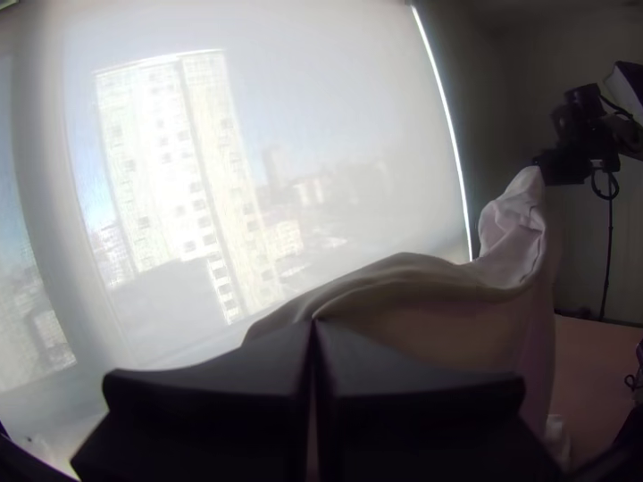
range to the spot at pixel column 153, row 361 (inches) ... 24
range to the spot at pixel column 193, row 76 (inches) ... 25
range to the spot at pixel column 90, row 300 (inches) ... 20
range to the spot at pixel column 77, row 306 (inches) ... 20
